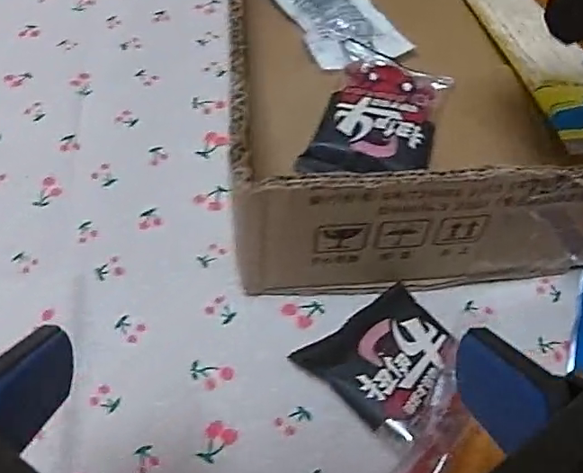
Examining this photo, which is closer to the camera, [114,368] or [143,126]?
[114,368]

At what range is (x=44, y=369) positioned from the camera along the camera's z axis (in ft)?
0.412

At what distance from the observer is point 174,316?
0.283 metres

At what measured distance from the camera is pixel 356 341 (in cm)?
26.6

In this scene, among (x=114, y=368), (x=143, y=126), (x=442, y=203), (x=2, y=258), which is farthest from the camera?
(x=143, y=126)

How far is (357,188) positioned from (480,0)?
227 millimetres

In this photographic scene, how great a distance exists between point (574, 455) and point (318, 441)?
0.189m

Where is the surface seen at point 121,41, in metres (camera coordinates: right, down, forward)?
(-0.101, -0.115, 0.377)

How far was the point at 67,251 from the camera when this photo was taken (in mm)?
295

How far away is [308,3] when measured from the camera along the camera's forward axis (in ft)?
1.200

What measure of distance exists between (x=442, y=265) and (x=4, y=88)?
0.258 meters

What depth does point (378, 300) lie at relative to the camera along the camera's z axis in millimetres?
282

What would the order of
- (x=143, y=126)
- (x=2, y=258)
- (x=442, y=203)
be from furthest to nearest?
(x=143, y=126) → (x=2, y=258) → (x=442, y=203)

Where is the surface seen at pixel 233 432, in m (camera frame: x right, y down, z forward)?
(-0.022, 0.078, 0.256)

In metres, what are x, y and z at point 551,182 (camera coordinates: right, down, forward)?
(0.099, -0.019, 0.240)

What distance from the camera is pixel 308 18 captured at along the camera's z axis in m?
0.363

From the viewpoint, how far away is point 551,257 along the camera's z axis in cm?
28.9

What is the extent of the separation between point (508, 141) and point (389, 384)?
0.506 feet

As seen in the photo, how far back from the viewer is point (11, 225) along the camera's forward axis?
30.2 cm

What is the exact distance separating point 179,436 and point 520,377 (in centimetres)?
17.0

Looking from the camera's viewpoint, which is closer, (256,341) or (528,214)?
(528,214)

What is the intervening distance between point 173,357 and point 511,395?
179 millimetres

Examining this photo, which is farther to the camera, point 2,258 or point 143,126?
point 143,126
